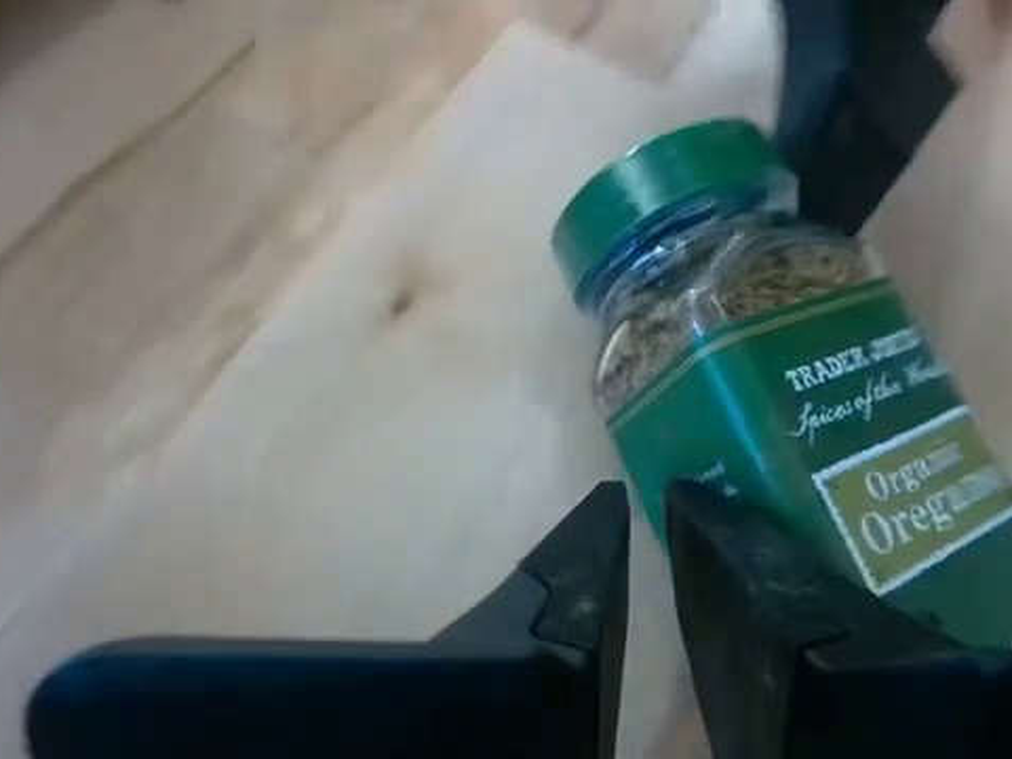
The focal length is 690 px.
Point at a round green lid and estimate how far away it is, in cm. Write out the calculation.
Pixel: (717, 157)
Edge pixels: (555, 254), (757, 128)
Apparent span = sqrt((757 - 555)**2 + (254 - 128)**2) = 238 px
Physical span ~ 4.0 cm
Distance = focal length * physical span / apparent span = 690 * 4.0 / 238 = 11.6 cm
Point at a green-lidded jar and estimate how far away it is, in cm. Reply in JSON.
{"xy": [774, 388], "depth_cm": 9.5}
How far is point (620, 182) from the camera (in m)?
0.11
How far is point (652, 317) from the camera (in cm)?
10.3
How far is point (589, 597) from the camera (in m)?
0.07
